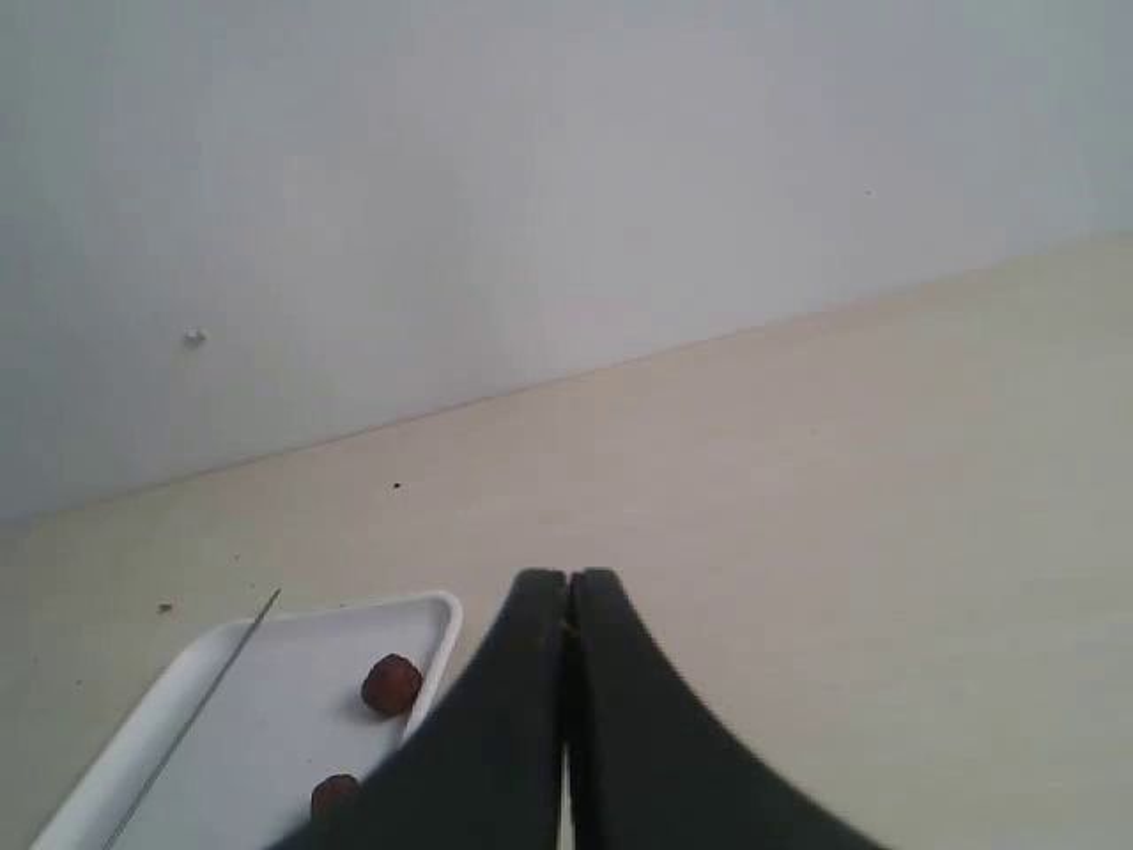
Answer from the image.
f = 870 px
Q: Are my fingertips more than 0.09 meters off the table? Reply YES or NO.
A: YES
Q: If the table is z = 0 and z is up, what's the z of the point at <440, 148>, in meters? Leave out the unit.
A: 0.206
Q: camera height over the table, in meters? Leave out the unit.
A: 0.286
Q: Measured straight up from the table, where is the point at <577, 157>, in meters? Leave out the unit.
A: 0.170
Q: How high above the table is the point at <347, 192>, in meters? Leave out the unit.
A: 0.197
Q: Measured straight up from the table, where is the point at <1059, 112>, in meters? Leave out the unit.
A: 0.100
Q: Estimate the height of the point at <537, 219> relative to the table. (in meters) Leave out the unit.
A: 0.135
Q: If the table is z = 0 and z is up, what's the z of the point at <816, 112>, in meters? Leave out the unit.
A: 0.149
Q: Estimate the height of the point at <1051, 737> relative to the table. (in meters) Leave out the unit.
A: 0.000
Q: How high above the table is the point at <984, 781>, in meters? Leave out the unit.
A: 0.000
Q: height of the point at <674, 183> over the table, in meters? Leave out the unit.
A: 0.131
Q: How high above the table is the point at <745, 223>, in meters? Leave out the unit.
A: 0.086
